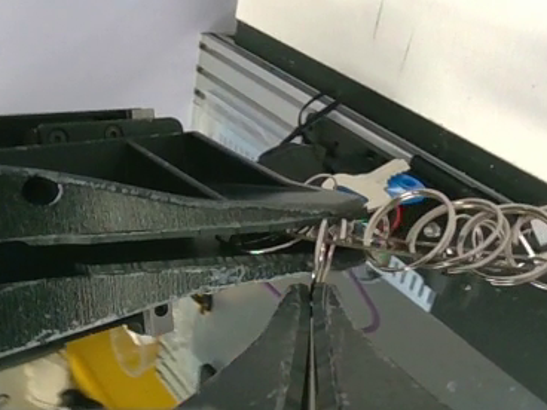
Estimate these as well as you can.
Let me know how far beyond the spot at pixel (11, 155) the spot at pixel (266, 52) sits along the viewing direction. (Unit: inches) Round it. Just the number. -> 21
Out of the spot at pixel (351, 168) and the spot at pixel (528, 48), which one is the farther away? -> spot at pixel (351, 168)
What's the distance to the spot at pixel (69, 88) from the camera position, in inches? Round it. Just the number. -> 29
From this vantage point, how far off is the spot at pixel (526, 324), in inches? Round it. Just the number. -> 20
